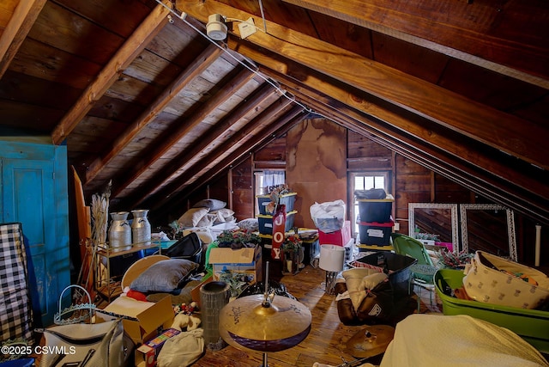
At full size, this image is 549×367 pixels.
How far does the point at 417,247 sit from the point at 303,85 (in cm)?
261

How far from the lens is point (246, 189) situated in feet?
19.5

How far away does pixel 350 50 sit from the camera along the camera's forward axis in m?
1.10

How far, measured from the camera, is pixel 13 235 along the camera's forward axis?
2324 mm

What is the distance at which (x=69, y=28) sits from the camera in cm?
190

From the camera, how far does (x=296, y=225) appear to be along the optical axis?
562 cm

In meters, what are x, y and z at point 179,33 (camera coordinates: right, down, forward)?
(-0.86, -1.37, 2.28)

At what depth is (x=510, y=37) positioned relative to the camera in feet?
1.64

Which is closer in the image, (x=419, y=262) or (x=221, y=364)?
(x=221, y=364)

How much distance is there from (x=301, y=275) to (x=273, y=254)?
0.55 metres

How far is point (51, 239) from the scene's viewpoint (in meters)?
2.73

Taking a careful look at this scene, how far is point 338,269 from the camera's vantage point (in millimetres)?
3168

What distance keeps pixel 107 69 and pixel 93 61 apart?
131 mm

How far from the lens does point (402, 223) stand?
4.86 metres

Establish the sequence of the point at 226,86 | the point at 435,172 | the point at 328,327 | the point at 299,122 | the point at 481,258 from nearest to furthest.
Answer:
the point at 481,258 < the point at 328,327 < the point at 226,86 < the point at 435,172 < the point at 299,122

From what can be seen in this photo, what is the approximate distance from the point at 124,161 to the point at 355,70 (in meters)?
3.65

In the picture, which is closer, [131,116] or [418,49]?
[418,49]

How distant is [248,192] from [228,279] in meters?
3.07

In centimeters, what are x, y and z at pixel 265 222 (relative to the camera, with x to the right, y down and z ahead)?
(-16, 69, 449)

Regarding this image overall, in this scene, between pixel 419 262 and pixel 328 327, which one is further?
pixel 419 262

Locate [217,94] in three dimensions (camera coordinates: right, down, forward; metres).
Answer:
(-0.75, -1.16, 3.27)

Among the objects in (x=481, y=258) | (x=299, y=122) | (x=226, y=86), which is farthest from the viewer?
(x=299, y=122)

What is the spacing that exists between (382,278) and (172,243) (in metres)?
3.26
